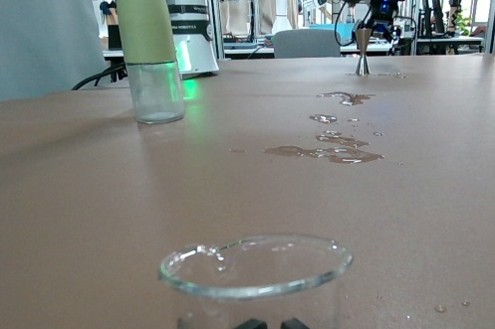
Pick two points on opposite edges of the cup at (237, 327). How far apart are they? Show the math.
True span ≈ 4.3 cm
Opposite edges: (177, 327), (338, 327)
Span in pixels = 338 - 177 = 161 px
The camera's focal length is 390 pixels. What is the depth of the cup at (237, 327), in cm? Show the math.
Distance = focal length * true span / span in pixels = 390 * 4.3 / 161 = 10.4 cm
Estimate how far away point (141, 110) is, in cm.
56.2
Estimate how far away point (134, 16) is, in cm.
50.4
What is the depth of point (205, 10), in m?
1.070
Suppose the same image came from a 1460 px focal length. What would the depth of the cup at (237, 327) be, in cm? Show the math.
Distance = focal length * true span / span in pixels = 1460 * 4.3 / 161 = 39.0 cm
